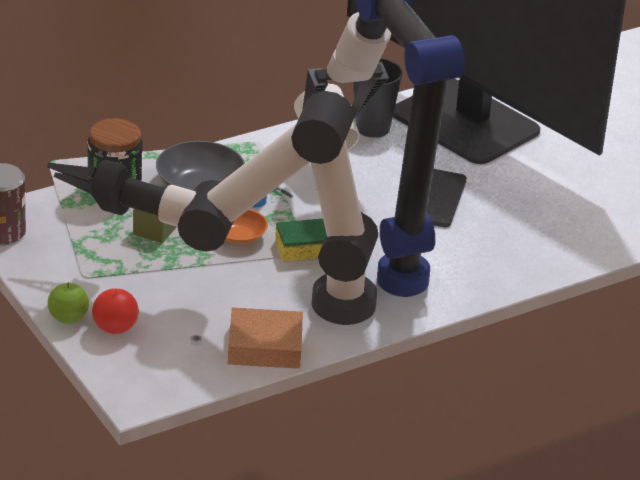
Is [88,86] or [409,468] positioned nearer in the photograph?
[409,468]

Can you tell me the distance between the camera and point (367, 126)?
4040 millimetres

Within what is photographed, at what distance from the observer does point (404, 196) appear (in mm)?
3600

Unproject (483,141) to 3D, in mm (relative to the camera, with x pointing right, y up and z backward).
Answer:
(275, 166, -4045)

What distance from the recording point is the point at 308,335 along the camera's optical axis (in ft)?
11.82

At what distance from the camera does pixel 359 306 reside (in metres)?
3.61

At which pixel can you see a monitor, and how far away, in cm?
[523,71], 395.0 cm

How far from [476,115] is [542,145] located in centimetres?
12.4

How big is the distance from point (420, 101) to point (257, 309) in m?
0.40

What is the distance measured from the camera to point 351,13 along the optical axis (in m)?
4.20

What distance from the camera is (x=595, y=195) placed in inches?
155.58

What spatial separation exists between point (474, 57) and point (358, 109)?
0.25 meters

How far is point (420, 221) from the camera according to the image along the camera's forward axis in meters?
3.63

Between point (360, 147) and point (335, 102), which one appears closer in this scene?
point (335, 102)

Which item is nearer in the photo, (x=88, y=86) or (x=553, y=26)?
(x=553, y=26)

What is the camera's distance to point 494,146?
13.238 ft

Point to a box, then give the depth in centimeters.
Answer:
[265, 338], 353.6 centimeters

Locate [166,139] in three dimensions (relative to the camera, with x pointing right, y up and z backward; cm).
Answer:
(-35.0, 22.9, -549.0)

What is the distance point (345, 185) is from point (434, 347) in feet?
4.76
